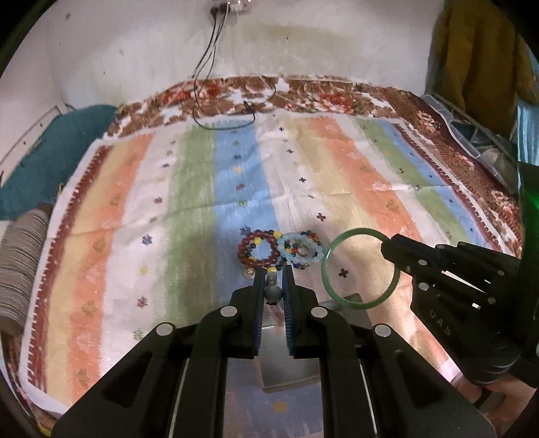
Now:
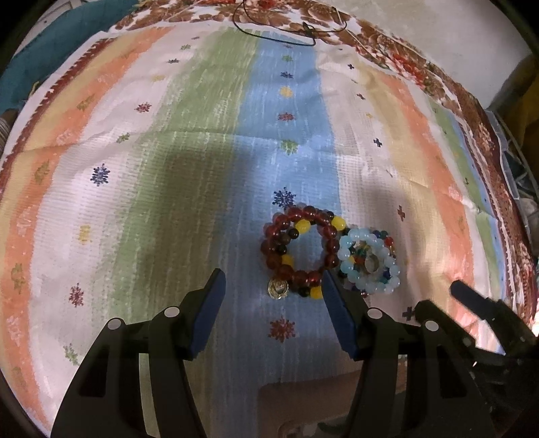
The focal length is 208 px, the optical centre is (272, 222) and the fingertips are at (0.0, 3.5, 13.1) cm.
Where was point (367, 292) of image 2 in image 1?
[302, 265]
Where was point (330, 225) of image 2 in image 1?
[272, 236]
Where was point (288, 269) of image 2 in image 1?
[253, 262]
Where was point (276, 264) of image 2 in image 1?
[246, 262]
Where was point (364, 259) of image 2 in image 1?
[298, 249]
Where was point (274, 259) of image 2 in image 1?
[245, 259]
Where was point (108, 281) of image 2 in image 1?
[163, 288]
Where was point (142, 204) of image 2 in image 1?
[174, 249]
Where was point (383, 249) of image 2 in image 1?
[307, 240]
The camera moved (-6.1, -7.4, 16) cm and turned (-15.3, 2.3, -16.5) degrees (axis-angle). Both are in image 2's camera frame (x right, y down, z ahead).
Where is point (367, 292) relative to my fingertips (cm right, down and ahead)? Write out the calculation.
Same point in image 1: (302, 265)
Lens distortion: too large to triangulate
Estimated depth ≈ 16.8 cm
Right of the camera ≈ 8.6 cm
Down from the camera ≈ 6.4 cm
From the fingertips = (right, down, depth) - fingertips = (8.6, 6.4, 16.8) - (0.0, 3.5, 13.1) = (8.6, 2.9, 3.7) cm
Would closing now pinch that exact spot? no
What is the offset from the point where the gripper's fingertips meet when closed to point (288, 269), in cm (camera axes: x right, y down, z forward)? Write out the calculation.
Same point in image 1: (253, 262)
Lens distortion: small
With the camera's turn undone = (253, 262) rotated by (15.3, -2.3, 16.5) degrees = (242, 199)
Parallax in y = 199 - 269 = -70 px
Pixels from centre = 199 - 222 = -23 px
Depth = (focal length · move down - pixels from centre · move ahead) / parallax = (208 · (-7.4) - (-23) · 16) / (-70) = (-1539.2 - (-368)) / (-70) = -1171.2 / (-70) = 16.7 cm
Right of the camera = (x - centre x) · depth / focal length = (288 - 272) · 16.7 / 208 = 1.3 cm
Down from the camera = (y - centre y) · depth / focal length = (269 - 222) · 16.7 / 208 = 3.8 cm
From the fingertips = (right, down, depth) - fingertips = (1.3, 3.8, 16.7) - (0.0, 3.5, 13.1) = (1.3, 0.3, 3.6) cm
Would closing now pinch that exact spot? no
